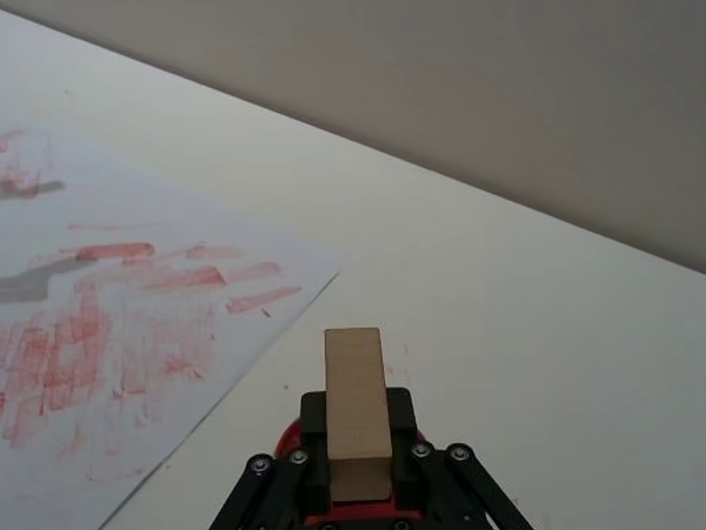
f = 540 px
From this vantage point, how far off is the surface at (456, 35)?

Approximately 34.4 cm

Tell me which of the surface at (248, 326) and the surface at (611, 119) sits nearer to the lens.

The surface at (248, 326)

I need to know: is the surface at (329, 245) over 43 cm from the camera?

No

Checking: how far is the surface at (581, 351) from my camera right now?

Approximately 27.1 cm

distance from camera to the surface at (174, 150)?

Approximately 38.0 cm

